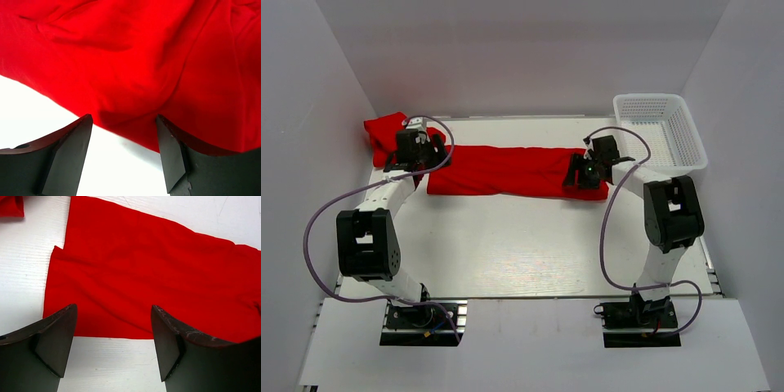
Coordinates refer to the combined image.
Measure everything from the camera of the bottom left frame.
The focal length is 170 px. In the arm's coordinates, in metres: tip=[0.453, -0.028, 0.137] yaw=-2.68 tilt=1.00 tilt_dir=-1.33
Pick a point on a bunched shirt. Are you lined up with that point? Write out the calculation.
Bunched shirt: pixel (1, 201)
Spot straight below the gripper: (91, 306)
Error right in the image ≈ -0.115 m
Error up in the image ≈ 0.125 m
Image right, in the arm's axes = (cos(yaw), sin(yaw)) = (cos(-2.68), sin(-2.68)) = (-0.895, -0.445)
Image up, in the arm's axes = (-sin(yaw), cos(yaw)) = (0.445, -0.895)
Move = error right × image right + error up × image up = -0.115 × (-0.895, -0.445) + 0.125 × (0.445, -0.895) = (0.159, -0.061) m
Goal = tip + move = (0.453, -0.028) + (0.159, -0.061) = (0.612, -0.089) m
Length of the move = √(0.159² + (-0.061)²) = 0.170 m
Lined up (within 0.02 m)? 0.170 ≥ 0.02, so no
